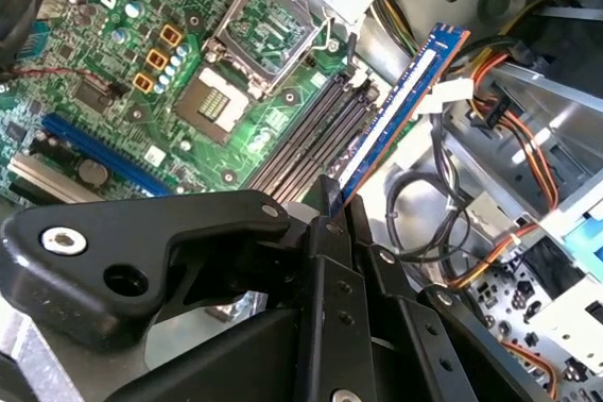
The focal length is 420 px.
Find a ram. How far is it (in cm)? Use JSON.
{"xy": [402, 97], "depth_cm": 14.3}
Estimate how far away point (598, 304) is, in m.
0.19
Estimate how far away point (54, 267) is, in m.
0.06
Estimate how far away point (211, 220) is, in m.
0.10
